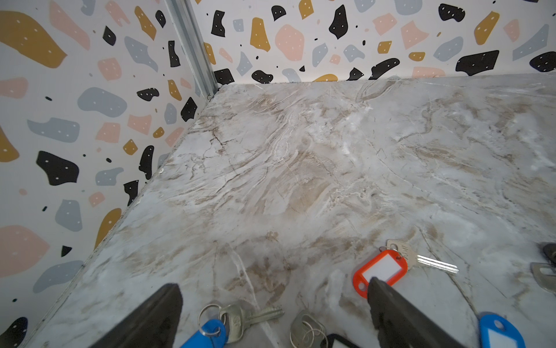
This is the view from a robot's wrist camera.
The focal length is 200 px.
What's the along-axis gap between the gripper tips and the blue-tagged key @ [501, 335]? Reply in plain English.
The along-axis distance from the fingertips to the blue-tagged key @ [501, 335] works out to 0.010 meters.
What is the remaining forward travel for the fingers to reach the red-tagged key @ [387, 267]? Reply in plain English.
The approach-axis offset between the TCP and the red-tagged key @ [387, 267] is 0.053 meters.
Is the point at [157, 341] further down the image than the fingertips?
Yes.
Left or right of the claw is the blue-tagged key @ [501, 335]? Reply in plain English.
Horizontally, the blue-tagged key @ [501, 335] is offset from the gripper to the right.
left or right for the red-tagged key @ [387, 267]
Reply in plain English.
To line up with the red-tagged key @ [387, 267], the gripper must shift right.
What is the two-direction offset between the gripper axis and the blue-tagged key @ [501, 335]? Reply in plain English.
The in-plane displacement from the gripper axis to the blue-tagged key @ [501, 335] amounts to 0.151 meters right and 0.056 meters down.
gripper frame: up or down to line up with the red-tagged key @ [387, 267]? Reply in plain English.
For pointing at the red-tagged key @ [387, 267], the required vertical shift in the gripper frame is down.
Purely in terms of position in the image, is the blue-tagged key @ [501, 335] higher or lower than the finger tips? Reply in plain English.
In the image, the blue-tagged key @ [501, 335] appears lower than the finger tips.
